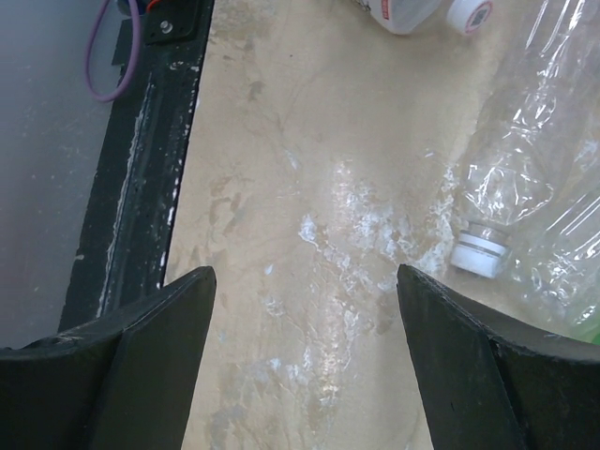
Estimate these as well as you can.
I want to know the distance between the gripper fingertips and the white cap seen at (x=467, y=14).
23.4 centimetres.
